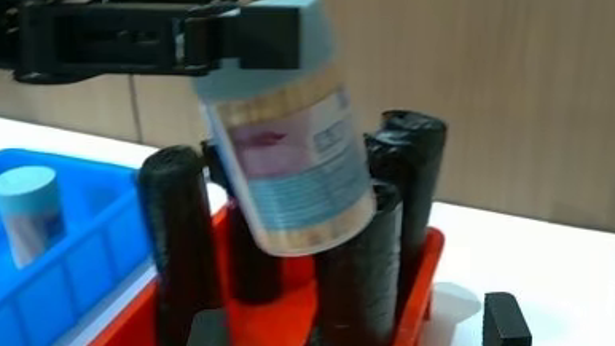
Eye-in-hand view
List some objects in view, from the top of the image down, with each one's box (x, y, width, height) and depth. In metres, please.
1. black cylinder: [366, 110, 82, 199], 0.411 m
2. black cylinder: [202, 140, 80, 165], 0.484 m

